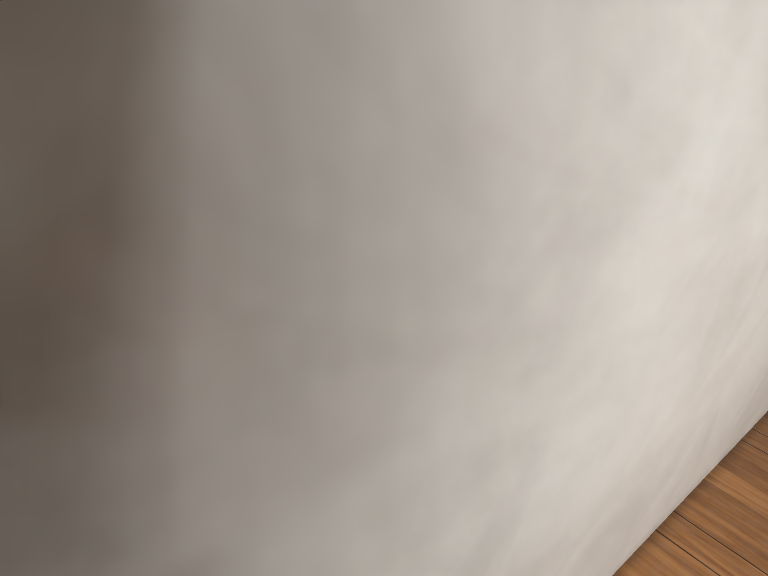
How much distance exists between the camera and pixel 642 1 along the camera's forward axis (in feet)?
1.480

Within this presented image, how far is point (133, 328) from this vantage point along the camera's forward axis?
275mm

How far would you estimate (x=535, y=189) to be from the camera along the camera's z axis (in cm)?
46.4

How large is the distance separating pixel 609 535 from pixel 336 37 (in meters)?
1.365

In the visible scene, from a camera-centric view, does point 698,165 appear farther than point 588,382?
No

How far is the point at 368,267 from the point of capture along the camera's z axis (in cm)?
36.9

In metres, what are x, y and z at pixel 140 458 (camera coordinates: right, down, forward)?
(-0.134, 0.094, 0.311)

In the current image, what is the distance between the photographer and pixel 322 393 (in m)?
0.392

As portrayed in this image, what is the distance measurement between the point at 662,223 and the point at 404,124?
482 mm

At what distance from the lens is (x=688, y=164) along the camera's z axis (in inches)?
26.14

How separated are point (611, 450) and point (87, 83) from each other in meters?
0.999

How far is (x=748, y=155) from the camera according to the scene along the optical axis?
2.627ft

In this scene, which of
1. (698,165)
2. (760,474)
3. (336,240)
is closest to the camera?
(336,240)

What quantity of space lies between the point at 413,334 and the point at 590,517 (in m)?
0.875

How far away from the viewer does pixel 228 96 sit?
0.843ft

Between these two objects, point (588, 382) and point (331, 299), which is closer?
point (331, 299)

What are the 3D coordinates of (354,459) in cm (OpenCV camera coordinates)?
(-2.4, 13.8, 45.5)

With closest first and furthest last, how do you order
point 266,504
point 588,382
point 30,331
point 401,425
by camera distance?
point 30,331, point 266,504, point 401,425, point 588,382

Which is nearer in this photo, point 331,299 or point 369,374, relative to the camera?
point 331,299

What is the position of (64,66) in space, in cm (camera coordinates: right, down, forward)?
(-11.9, -8.2, 21.0)

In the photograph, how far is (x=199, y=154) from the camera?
259mm

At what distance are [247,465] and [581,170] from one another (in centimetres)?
36.8

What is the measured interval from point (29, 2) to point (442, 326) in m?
0.339
